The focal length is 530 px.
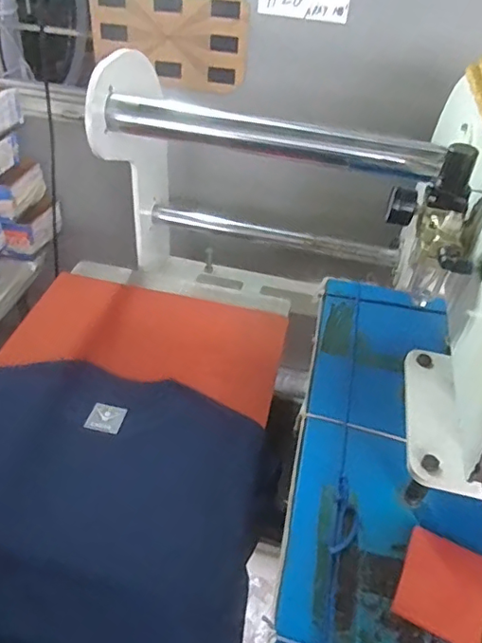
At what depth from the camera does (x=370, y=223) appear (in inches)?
45.43

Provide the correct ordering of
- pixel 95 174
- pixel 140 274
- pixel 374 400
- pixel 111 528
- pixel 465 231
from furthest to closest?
1. pixel 95 174
2. pixel 140 274
3. pixel 374 400
4. pixel 111 528
5. pixel 465 231

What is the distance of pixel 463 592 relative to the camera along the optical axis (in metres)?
0.520

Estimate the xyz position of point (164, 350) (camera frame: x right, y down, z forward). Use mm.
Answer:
(-118, 44, 812)

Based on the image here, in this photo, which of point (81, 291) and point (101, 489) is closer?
point (101, 489)

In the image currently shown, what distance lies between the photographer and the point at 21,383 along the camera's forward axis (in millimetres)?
717

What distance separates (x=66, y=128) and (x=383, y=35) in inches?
25.86

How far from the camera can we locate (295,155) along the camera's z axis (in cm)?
75.9

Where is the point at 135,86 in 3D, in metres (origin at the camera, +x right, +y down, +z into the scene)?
(-0.161, -0.358, 0.799)

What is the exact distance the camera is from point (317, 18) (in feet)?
2.934

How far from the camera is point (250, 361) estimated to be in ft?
2.681

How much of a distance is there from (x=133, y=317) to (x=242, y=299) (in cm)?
19.5

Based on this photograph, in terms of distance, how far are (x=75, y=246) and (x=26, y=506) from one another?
76.8 centimetres

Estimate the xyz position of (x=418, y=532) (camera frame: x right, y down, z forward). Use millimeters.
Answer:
(185, 220, 564)

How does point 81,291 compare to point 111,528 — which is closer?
point 111,528

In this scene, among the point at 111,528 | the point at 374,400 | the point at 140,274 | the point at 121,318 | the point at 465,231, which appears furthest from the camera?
the point at 140,274

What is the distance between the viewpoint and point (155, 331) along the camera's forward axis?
32.80 inches

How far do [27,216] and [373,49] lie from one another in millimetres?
807

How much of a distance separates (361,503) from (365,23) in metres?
0.769

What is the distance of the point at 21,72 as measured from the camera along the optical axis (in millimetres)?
1274

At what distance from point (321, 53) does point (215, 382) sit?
0.607 m

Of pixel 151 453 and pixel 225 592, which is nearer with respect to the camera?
pixel 225 592

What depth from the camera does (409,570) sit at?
535 mm
